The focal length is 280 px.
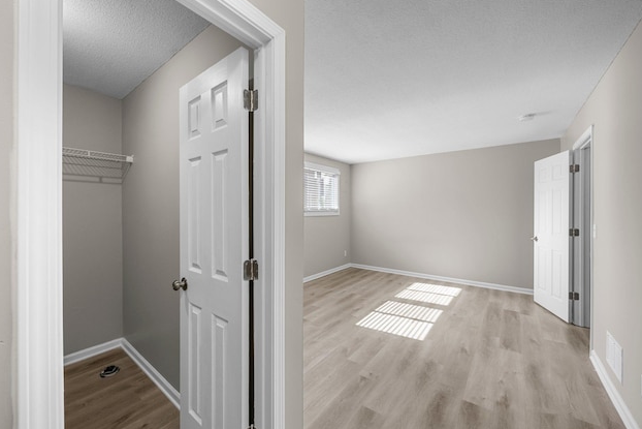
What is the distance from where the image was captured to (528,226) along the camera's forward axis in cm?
450

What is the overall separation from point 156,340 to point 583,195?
4.47 m

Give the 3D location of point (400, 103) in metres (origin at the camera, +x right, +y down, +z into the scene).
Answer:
(0.83, -1.15, 2.88)

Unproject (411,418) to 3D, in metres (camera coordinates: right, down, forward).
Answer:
(0.58, 1.32, 1.81)

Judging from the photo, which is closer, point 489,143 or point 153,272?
point 153,272

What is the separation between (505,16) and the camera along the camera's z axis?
1597 millimetres

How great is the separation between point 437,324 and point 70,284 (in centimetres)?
371

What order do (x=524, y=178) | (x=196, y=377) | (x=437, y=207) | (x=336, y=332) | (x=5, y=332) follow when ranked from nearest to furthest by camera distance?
1. (x=5, y=332)
2. (x=196, y=377)
3. (x=336, y=332)
4. (x=524, y=178)
5. (x=437, y=207)

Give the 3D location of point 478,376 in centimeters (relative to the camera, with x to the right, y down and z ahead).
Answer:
(126, 130, 225)

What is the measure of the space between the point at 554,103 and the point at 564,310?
2.37 meters

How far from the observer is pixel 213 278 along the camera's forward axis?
1.35 metres

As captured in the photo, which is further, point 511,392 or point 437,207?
point 437,207

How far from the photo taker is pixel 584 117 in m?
2.87

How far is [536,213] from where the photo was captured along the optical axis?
13.0 ft

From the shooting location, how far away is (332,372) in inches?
90.6

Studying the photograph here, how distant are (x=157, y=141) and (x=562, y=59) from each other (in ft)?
9.96

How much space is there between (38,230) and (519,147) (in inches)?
222

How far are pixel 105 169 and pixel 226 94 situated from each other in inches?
76.9

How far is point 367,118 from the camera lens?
3.34 m

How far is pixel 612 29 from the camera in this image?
1716 millimetres

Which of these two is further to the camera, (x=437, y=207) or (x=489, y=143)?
(x=437, y=207)

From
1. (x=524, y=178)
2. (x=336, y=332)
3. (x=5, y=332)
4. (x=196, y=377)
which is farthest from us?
(x=524, y=178)

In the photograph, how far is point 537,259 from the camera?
3.96m
